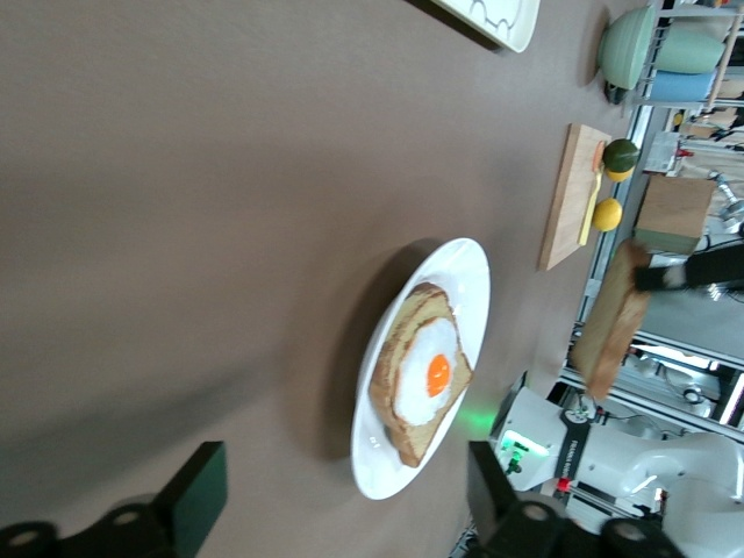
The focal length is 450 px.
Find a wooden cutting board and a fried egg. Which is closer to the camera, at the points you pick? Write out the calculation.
Wooden cutting board: pixel (574, 185), depth ≈ 76.7 cm
Fried egg: pixel (427, 366), depth ≈ 35.7 cm
Compare the depths: 35.7 < 76.7
Closer to the camera: fried egg
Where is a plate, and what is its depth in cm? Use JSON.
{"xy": [456, 267], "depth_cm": 38.4}
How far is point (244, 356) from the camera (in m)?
0.230
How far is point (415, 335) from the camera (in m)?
0.346
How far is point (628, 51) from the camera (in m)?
0.687
